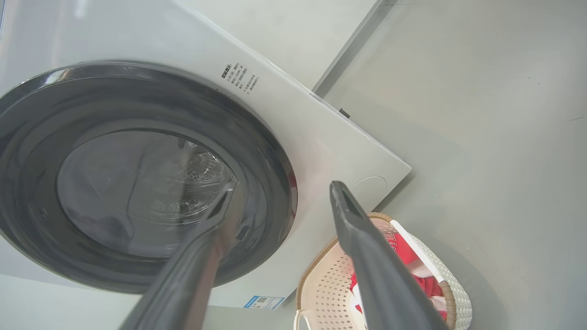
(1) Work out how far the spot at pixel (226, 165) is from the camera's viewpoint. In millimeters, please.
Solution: The depth is 393 mm.
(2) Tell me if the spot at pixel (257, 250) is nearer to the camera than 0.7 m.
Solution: Yes.
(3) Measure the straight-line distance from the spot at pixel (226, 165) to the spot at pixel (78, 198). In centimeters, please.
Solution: About 25.7 cm, straight-line.
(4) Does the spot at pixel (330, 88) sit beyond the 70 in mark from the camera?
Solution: No.
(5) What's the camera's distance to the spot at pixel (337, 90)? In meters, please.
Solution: About 0.995 m.
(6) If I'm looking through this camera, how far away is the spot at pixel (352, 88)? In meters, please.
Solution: I'd estimate 0.901 m.
